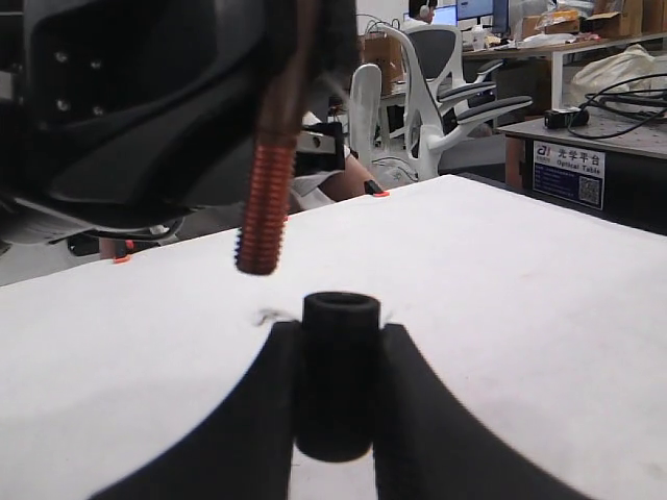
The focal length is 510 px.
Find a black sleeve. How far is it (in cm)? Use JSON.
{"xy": [337, 370], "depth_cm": 10.3}
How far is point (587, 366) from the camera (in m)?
0.306
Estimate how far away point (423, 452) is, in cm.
7.1
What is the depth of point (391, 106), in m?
2.479
